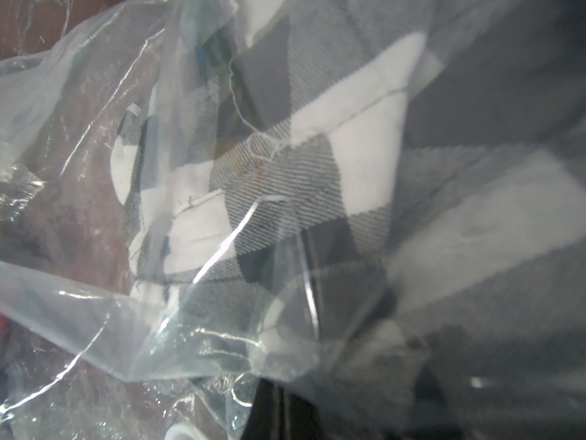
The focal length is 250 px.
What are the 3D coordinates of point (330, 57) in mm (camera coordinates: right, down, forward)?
(12, -50, 82)

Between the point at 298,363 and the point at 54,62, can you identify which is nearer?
the point at 298,363

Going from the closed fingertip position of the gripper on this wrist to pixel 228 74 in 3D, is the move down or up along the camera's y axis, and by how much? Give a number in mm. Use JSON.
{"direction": "up", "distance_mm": 113}

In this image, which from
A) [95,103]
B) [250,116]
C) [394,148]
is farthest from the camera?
[95,103]

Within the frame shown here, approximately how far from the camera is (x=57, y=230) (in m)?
0.221

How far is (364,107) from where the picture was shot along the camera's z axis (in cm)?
7.5

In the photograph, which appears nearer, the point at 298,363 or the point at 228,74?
the point at 298,363

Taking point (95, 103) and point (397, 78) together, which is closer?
point (397, 78)

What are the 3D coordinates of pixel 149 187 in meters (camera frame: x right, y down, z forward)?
(-0.091, -0.019, 0.151)

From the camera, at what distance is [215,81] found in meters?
0.118

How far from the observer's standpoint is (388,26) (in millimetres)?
75

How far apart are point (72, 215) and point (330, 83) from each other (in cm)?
25.2

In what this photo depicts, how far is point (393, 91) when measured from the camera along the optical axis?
0.242ft

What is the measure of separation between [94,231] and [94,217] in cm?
1.1

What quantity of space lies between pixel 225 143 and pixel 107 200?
0.497ft

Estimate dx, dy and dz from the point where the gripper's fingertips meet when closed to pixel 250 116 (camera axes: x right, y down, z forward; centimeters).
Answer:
(-1.3, -9.0, 0.5)

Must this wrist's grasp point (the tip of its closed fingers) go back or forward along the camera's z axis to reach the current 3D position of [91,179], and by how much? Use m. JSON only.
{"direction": "forward", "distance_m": 0.109}

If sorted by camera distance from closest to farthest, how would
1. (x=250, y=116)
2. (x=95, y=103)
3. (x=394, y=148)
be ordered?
1. (x=394, y=148)
2. (x=250, y=116)
3. (x=95, y=103)

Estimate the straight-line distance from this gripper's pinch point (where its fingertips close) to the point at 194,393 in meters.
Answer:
0.098

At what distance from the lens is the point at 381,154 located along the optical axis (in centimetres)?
7.4

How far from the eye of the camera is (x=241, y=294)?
110 millimetres

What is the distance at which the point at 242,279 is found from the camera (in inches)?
4.27

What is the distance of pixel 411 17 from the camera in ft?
0.238

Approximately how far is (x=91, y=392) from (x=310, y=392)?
23.3 centimetres

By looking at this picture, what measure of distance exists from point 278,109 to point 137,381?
0.671 ft

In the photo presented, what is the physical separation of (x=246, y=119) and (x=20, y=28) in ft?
1.186

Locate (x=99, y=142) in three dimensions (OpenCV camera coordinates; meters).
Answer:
(-0.165, -0.062, 0.202)
